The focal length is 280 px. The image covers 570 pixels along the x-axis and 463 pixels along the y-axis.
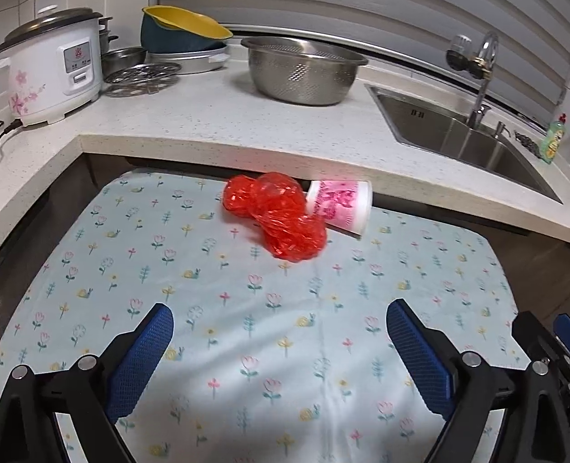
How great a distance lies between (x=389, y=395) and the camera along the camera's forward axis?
0.726 feet

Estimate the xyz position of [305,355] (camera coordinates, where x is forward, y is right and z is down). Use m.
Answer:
(0.248, 0.020, 0.119)

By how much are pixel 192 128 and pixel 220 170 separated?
82 mm

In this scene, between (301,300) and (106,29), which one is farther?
(106,29)

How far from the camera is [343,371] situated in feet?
0.784

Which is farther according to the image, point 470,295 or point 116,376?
point 470,295

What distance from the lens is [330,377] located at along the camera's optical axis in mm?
234

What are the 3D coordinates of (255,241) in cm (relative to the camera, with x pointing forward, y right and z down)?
(34.5, -3.7, 1.2)

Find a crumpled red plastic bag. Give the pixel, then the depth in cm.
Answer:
(277, 219), 30.5 cm

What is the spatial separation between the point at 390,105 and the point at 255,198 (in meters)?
0.668

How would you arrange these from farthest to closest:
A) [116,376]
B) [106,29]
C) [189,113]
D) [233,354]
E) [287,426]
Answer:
[106,29]
[189,113]
[233,354]
[287,426]
[116,376]

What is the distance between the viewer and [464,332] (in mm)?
274

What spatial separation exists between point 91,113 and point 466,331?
729 millimetres

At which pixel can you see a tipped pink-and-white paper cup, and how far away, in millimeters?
[340,208], 354 millimeters

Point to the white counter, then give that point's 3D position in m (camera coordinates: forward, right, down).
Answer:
[209,120], at (0.421, -0.124, -0.183)

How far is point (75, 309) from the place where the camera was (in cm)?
23.9

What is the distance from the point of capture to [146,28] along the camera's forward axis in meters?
0.511

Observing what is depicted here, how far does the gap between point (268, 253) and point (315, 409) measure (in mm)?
187

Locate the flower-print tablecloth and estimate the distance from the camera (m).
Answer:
[277,359], 0.242 m

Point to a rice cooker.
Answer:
[51, 66]

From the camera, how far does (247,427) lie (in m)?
0.193

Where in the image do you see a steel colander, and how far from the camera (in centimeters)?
[304,70], 45.5 centimeters

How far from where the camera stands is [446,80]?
2.530ft
